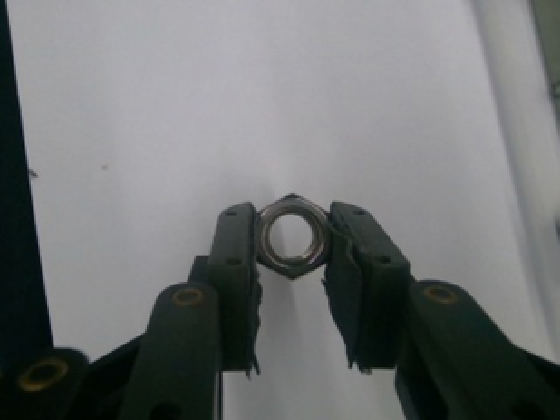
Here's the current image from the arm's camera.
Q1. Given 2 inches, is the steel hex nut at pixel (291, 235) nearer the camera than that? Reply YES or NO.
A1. NO

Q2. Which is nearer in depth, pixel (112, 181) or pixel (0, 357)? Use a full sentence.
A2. Looking at pixel (112, 181) and pixel (0, 357), what sits nearer the lens is pixel (112, 181).

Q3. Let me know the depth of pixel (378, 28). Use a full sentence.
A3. Pixel (378, 28) sits 5.7 inches from the camera.

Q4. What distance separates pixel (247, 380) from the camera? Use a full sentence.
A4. Looking through the camera, pixel (247, 380) is about 5.2 inches away.

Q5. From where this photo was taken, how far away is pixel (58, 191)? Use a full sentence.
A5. The estimated depth of pixel (58, 191) from the camera is 5.1 inches.

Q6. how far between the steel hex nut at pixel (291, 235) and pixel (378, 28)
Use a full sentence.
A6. The segment joining the steel hex nut at pixel (291, 235) and pixel (378, 28) has a length of 3.4 inches.

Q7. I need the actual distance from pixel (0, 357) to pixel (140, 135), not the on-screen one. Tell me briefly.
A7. Straight-line distance, pixel (0, 357) to pixel (140, 135): 5.4 inches.

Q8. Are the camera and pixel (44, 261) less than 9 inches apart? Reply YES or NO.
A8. YES

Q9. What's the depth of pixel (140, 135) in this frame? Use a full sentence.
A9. As far as I can tell, pixel (140, 135) is 5.3 inches from the camera.

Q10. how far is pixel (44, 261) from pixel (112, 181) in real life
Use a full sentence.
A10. A string stretched from pixel (112, 181) to pixel (44, 261) would measure 1.5 inches.

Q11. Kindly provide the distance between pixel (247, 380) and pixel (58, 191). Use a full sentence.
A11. The 3D distance between pixel (247, 380) and pixel (58, 191) comes to 3.7 inches.

